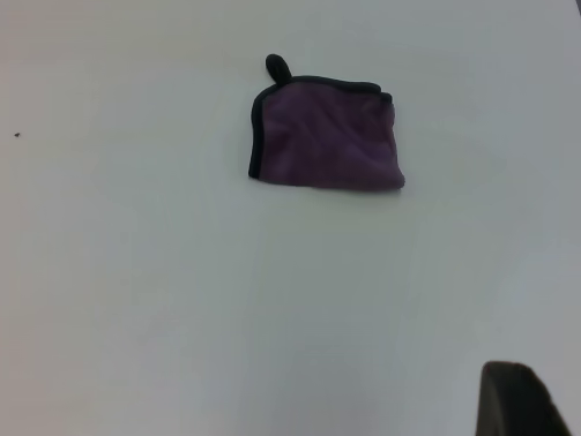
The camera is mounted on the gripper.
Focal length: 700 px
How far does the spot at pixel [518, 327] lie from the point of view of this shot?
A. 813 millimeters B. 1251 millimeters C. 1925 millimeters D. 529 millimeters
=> D. 529 millimeters
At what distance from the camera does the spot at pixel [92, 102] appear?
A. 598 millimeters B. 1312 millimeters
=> A. 598 millimeters
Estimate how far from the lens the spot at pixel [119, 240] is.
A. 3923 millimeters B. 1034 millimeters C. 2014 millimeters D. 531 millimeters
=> D. 531 millimeters
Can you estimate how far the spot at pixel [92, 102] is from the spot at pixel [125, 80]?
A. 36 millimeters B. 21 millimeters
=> A. 36 millimeters
